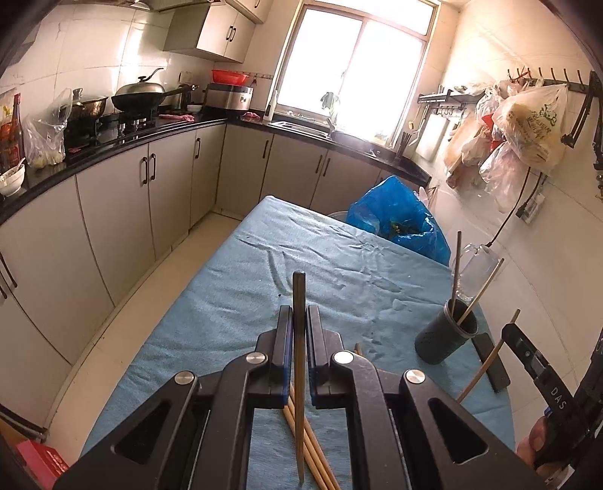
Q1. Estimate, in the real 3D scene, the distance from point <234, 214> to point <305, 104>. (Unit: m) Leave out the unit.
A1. 1.18

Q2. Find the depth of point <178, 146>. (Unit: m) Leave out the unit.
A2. 0.98

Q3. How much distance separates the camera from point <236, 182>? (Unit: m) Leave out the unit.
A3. 1.62

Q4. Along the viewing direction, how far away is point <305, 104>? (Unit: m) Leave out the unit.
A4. 1.79

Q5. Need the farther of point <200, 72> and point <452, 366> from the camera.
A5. point <200, 72>

